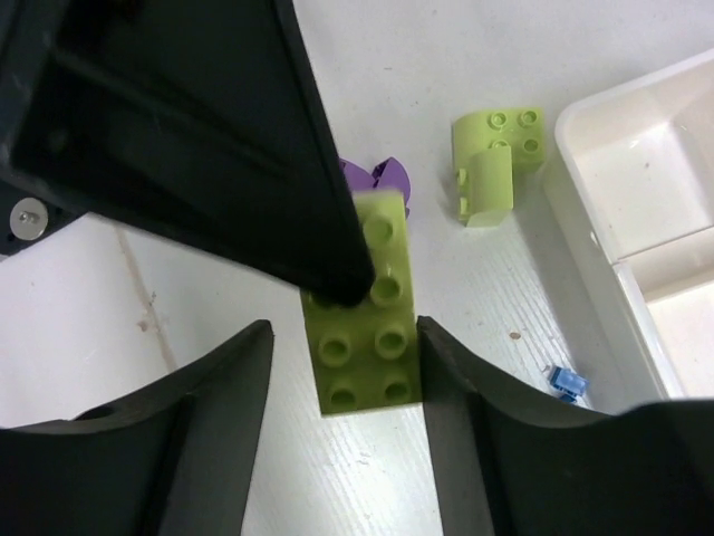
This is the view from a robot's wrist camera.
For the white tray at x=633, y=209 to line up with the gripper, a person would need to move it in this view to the left.
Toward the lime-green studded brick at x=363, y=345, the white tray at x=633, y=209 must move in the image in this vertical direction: down.
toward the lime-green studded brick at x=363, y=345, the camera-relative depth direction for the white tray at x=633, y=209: closer
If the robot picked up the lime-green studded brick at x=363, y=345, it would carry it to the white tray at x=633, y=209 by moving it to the right in the frame.
